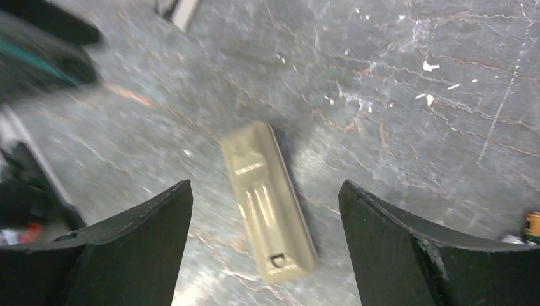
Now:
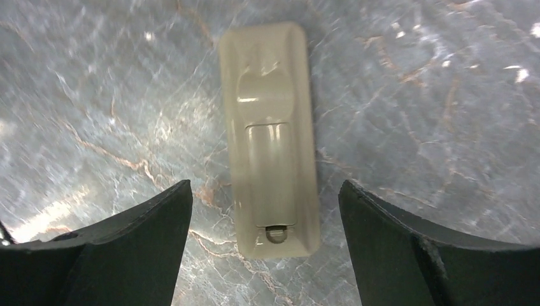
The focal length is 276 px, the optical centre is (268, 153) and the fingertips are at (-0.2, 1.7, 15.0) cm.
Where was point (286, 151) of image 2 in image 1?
[271, 200]
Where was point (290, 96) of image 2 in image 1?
[264, 163]
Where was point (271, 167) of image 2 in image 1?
[265, 212]
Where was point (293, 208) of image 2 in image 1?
[286, 238]
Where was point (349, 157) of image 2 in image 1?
[323, 195]
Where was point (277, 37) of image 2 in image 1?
[248, 132]
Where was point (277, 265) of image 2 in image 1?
[296, 290]
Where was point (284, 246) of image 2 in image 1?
[287, 269]
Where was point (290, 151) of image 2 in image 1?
[274, 199]
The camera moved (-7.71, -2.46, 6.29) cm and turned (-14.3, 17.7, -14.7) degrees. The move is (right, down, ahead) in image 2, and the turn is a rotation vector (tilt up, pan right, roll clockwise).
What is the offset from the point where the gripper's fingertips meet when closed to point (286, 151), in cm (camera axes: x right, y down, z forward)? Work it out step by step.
In image 1: (271, 200)
Lens distortion: small
With the camera's turn undone = (271, 200) rotated by (14.3, -17.7, 14.7) degrees = (180, 119)
Disparity in x = 180 - 286 = -106 px
Pixels from centre = 180 - 268 = -88 px
Depth = (focal length · move right - pixels from centre · move ahead) / disparity = (276 · (-7.71) - (-88) · 6.29) / (-106) = (-2127.96 - (-553.52)) / (-106) = -1574.44 / (-106) = 14.9 cm
Right of the camera = (x - centre x) · depth / focal length = (286 - 268) · 14.9 / 276 = 1.0 cm
Down from the camera = (y - centre y) · depth / focal length = (151 - 153) · 14.9 / 276 = -0.1 cm
Offset = (right, down, depth) - fingertips = (1.0, -0.1, 14.9) - (-0.2, 1.7, 15.0) = (1.2, -1.8, -0.1) cm
Between the fingers? maybe
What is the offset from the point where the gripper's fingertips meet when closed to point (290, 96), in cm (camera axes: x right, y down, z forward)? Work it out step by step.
In image 1: (264, 163)
Lens distortion: small
With the camera's turn undone = (264, 163) rotated by (14.3, -17.7, 14.7) degrees = (182, 79)
Disparity in x = 182 - 290 = -108 px
Pixels from centre = 182 - 268 = -86 px
Depth = (focal length · move right - pixels from centre · move ahead) / disparity = (276 · (-7.71) - (-86) · 6.29) / (-108) = (-2127.96 - (-540.94)) / (-108) = -1587.02 / (-108) = 14.7 cm
Right of the camera = (x - centre x) · depth / focal length = (290 - 268) · 14.7 / 276 = 1.2 cm
Down from the camera = (y - centre y) · depth / focal length = (96 - 153) · 14.7 / 276 = -3.0 cm
Offset = (right, down, depth) - fingertips = (1.2, -3.0, 14.7) - (-0.2, 1.7, 15.0) = (1.4, -4.7, -0.3) cm
Between the fingers? no
